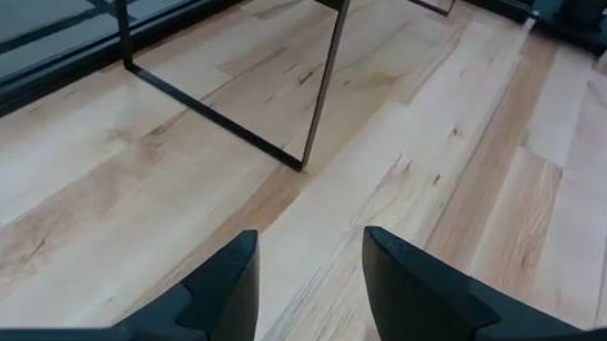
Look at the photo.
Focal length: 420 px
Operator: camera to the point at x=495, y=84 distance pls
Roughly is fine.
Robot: Approx. 50 centimeters
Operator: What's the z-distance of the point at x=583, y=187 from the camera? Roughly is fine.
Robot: Approx. 40 centimeters
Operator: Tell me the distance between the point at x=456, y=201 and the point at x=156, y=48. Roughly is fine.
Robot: Approx. 32 centimeters
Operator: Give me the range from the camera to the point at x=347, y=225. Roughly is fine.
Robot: Approx. 32 centimeters
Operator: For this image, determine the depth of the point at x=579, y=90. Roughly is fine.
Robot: Approx. 53 centimeters
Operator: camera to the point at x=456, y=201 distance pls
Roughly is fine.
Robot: Approx. 36 centimeters
